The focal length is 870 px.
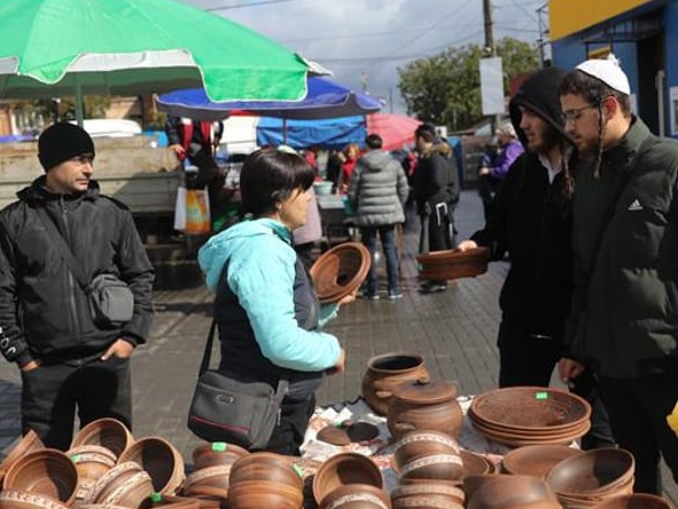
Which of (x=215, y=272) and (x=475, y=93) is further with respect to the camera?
(x=475, y=93)

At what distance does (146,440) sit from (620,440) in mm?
1712

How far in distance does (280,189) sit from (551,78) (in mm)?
1202

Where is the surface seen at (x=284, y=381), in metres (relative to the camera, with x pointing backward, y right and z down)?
(-3.24, -0.20, 0.47)

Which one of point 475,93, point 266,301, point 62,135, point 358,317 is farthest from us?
point 475,93

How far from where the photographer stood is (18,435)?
19.8 ft

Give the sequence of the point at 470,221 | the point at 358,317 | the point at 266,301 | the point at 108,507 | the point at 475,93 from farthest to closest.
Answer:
1. the point at 475,93
2. the point at 470,221
3. the point at 358,317
4. the point at 266,301
5. the point at 108,507

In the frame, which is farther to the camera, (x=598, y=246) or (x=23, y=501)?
(x=598, y=246)

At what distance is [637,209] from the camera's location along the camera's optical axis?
2798 mm

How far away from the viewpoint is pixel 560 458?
288 centimetres

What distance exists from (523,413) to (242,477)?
4.15ft

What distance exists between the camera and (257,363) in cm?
319

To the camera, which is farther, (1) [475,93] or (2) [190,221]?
(1) [475,93]

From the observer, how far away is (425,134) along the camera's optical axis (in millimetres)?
11500

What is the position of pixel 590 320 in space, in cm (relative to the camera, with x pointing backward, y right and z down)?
(-308, 89, 23)

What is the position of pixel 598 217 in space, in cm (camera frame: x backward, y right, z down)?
(-301, 90, -13)

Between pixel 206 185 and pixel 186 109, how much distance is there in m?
1.90

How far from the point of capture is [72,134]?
3.66 meters

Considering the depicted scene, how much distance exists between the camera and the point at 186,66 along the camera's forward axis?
12.4ft

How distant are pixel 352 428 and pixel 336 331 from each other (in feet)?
17.9

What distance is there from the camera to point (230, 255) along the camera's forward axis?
3067mm

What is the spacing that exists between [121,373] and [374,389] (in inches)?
48.7

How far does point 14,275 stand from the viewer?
3703mm
